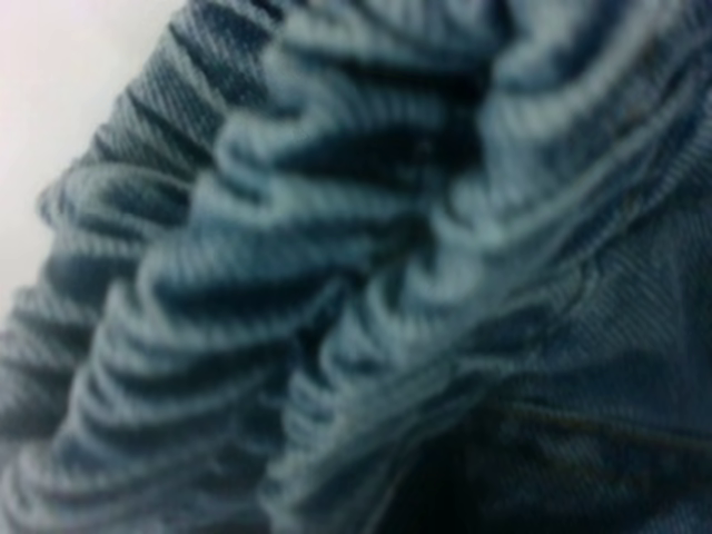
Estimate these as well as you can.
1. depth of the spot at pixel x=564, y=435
11.4 cm
